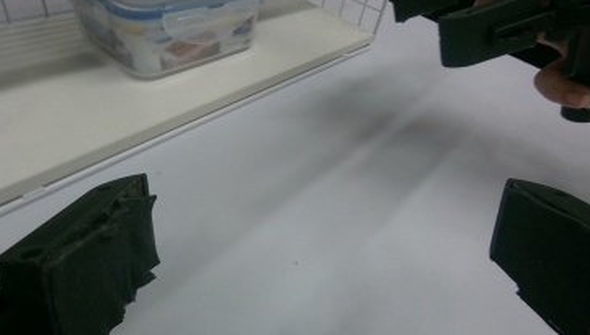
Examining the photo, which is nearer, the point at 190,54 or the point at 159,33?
the point at 159,33

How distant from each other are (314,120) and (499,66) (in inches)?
11.58

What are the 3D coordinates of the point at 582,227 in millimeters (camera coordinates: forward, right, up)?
(69, 56, -12)

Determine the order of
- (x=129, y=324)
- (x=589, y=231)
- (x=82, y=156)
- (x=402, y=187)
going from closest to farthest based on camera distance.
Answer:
(x=589, y=231), (x=129, y=324), (x=82, y=156), (x=402, y=187)

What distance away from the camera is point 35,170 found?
172 millimetres

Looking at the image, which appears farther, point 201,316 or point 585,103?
point 585,103

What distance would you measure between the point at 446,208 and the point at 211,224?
15.0 centimetres

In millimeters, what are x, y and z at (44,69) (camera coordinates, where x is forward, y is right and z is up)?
(229, -163, 64)

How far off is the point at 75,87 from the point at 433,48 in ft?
1.257

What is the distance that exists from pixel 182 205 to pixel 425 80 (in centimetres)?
27.9

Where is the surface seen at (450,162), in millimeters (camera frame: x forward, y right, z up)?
(269, 117, 4)

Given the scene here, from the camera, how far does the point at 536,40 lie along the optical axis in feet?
0.513

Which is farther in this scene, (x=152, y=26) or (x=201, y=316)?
(x=152, y=26)

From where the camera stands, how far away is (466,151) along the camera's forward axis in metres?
0.286

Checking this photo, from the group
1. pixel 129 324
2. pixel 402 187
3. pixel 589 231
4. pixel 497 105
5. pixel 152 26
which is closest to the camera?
pixel 589 231

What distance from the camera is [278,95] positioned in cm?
28.9

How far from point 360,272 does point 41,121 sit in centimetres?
19.4

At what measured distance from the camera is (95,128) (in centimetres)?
20.1

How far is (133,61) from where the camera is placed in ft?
0.758

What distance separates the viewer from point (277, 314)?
0.158m

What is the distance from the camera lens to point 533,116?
0.353 meters

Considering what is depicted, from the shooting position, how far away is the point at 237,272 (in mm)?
169

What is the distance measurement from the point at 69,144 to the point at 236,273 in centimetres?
11.4
